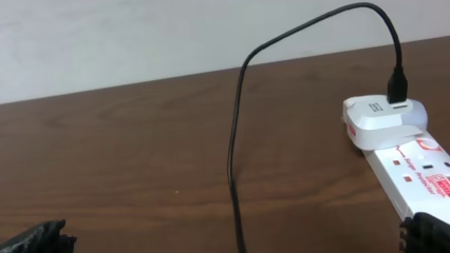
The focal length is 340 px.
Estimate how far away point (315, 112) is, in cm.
45.2
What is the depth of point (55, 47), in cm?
60.3
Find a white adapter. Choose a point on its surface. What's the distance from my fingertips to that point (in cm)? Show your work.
Where the fingertips would meet: pixel (225, 250), depth ≈ 9.5 cm
White adapter: pixel (385, 124), depth ≈ 31.6 cm
Ahead = object depth - fingertip depth = 31.6 - 9.5 = 22.1 cm
Right of the fingertips ≈ 14.7 cm
Down from the fingertips ≈ -3.5 cm
Total distance = √(ahead² + right² + down²) = √(22.1² + 14.7² + (-3.5)²) = 26.8 cm
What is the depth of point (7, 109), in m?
0.642
